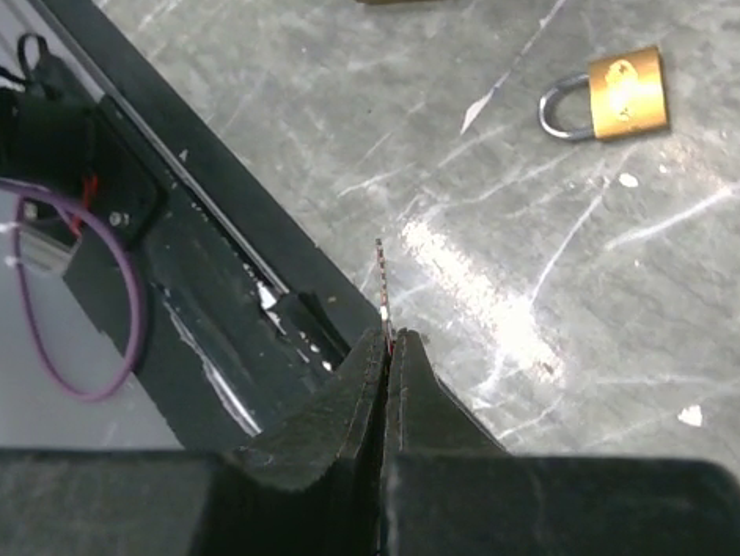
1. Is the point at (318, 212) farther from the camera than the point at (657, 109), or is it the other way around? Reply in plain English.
Depth comparison of the point at (318, 212) and the point at (657, 109): the farther is the point at (318, 212).
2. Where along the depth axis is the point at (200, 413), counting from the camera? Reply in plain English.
In this image, the depth of the point at (200, 413) is roughly 39.9 centimeters.
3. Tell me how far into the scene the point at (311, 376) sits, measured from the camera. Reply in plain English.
In this image, the depth of the point at (311, 376) is roughly 35.9 centimeters.
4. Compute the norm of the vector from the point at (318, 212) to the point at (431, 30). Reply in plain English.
The actual distance between the point at (318, 212) and the point at (431, 30) is close to 12.1 centimeters.
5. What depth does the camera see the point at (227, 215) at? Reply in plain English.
The distance between the lens and the point at (227, 215) is 41.2 centimeters.
